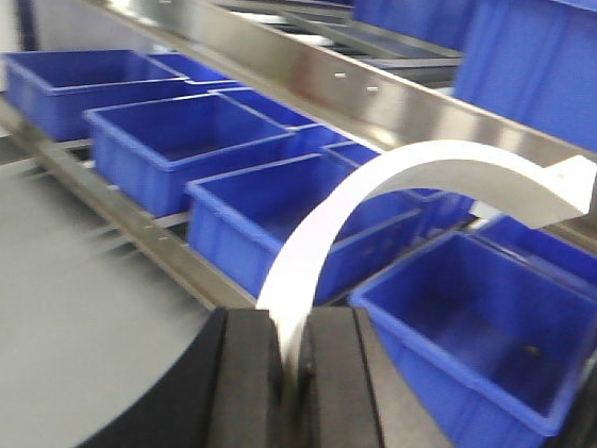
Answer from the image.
[INFO] the spot at (x=460, y=435) range from camera: 90 cm
[INFO] measured distance the spot at (x=65, y=339) to the white curved PVC pipe at (x=419, y=180): 147 cm
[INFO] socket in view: no
